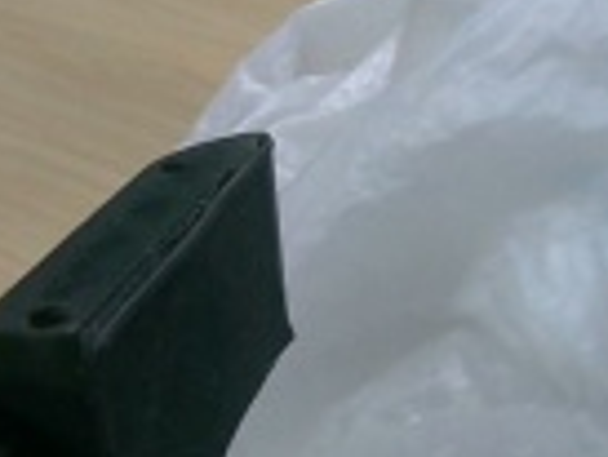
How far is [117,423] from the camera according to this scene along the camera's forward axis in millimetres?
73

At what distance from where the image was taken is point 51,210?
0.440 metres

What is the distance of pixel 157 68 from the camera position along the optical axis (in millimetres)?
526

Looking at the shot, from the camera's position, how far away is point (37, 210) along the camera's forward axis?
0.441m

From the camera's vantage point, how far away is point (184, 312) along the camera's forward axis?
8.2cm

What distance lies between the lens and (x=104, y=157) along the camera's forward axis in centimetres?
46.5

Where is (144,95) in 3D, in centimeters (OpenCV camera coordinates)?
(-7.6, -6.7, 50.6)

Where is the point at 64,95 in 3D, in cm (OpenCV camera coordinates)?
(-11.5, -6.8, 51.8)

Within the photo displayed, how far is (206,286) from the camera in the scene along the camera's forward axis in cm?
8.5

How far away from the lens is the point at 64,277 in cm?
7.7

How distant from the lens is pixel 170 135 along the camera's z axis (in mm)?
473
